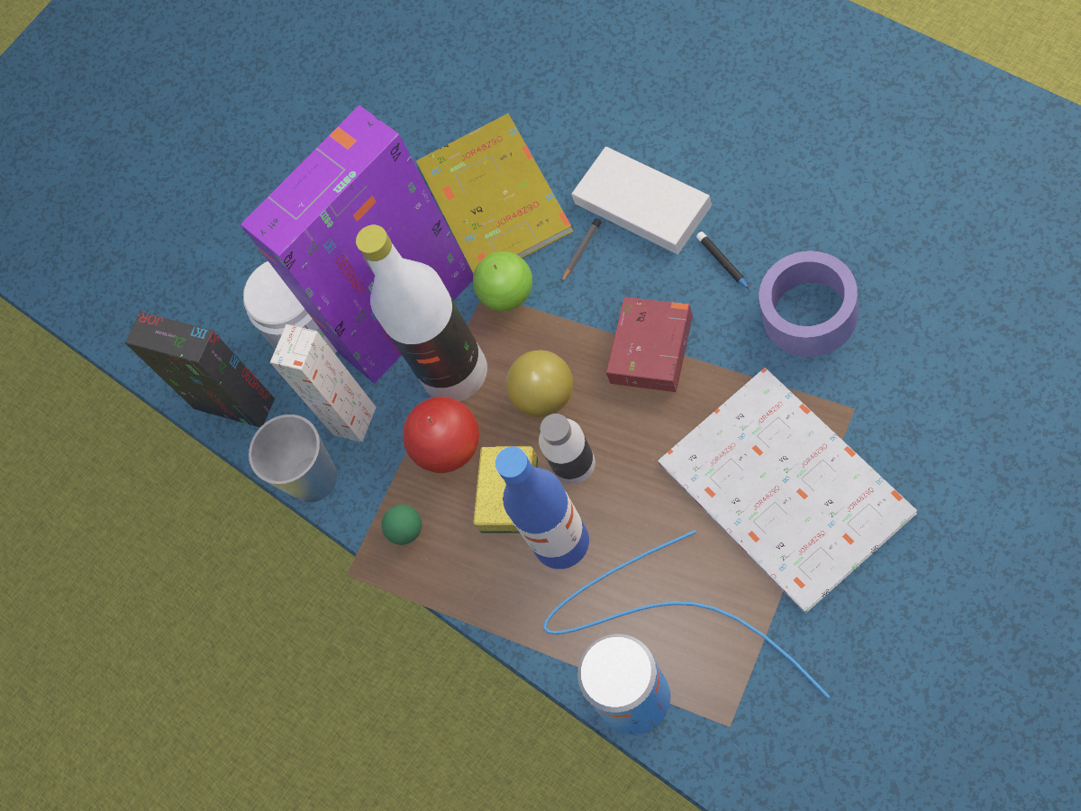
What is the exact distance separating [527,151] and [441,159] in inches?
4.09

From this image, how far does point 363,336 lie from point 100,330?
0.383 metres

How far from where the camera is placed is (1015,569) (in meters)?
1.496

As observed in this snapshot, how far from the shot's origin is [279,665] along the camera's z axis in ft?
7.535

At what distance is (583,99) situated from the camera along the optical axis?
1823mm

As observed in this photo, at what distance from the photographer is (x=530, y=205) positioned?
1764mm

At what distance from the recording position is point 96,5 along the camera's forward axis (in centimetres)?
204.8

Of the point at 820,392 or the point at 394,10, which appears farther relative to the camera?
the point at 394,10

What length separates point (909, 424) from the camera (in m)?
1.577

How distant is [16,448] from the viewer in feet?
8.363

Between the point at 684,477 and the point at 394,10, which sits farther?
the point at 394,10

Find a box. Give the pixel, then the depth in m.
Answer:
(200, 369), 1.597 m

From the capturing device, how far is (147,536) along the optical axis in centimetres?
243.1

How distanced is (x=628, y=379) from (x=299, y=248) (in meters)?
0.386

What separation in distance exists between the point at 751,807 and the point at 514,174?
764 mm

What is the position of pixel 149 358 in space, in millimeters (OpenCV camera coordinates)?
(-415, -50, 1629)

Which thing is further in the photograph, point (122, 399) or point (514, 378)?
point (122, 399)

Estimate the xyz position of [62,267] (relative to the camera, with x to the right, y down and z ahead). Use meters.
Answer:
(-0.588, -0.170, 1.887)
